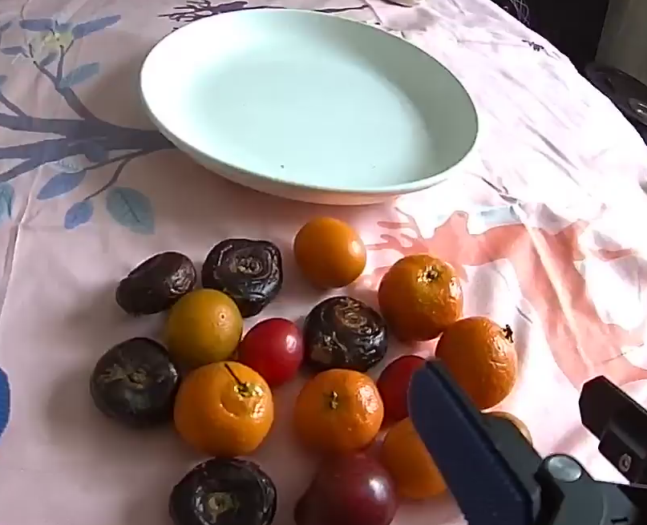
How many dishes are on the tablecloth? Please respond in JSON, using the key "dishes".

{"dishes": 1}

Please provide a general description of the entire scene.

An empty, pale dish rests on a light pink tablecloth decorated with branches, leaves and coral-like shapes. In front of it lies a loose group of orange, red and dark, wrinkled round items that resemble fruit. The dark jaws of a gripper extend into view from the lower right.

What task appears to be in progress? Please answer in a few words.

Picking up fruit-like items with a gripper.

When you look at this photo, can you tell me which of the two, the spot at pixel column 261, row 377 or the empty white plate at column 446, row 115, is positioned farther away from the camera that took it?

the empty white plate at column 446, row 115

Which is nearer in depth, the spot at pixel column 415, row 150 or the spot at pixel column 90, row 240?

the spot at pixel column 90, row 240

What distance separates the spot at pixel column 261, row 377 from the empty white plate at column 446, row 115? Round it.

roughly 10 inches

